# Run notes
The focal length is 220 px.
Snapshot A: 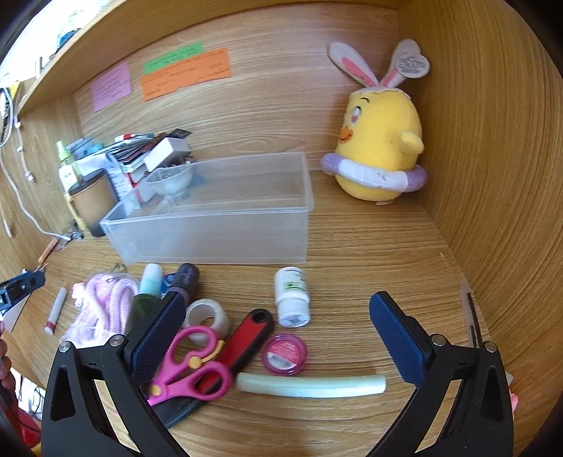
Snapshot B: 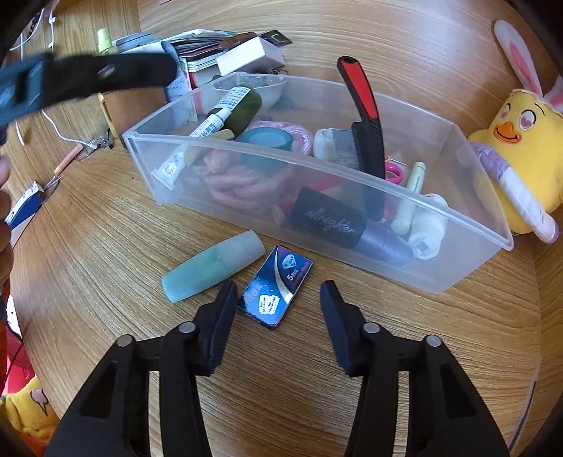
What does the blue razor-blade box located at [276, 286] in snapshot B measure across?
Just about 2.7 cm.

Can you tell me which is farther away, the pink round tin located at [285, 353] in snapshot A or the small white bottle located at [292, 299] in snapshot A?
The small white bottle is deeper.

